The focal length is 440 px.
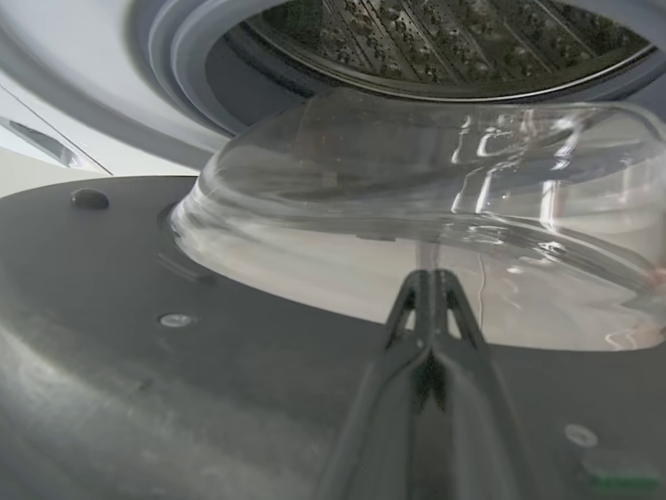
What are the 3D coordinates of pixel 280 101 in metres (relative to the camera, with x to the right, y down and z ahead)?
(-0.042, -0.123, 0.387)

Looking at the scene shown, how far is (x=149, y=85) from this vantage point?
298 millimetres

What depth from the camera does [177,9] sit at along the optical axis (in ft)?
0.666

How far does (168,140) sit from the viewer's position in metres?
0.404

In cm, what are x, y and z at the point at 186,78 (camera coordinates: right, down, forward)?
(-8.2, -9.8, 27.5)

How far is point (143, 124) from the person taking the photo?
377 millimetres

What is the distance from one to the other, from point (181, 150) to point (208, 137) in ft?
0.133

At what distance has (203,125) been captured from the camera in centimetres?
36.3

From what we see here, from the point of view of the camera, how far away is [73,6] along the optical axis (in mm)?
213

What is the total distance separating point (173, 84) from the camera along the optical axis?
0.288m

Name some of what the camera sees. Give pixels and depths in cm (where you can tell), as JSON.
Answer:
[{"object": "perforated steel drum", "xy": [445, 31]}, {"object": "grey-blue rubber gasket", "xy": [214, 31], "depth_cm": 21.6}]

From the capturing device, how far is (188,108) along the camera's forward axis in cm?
33.0
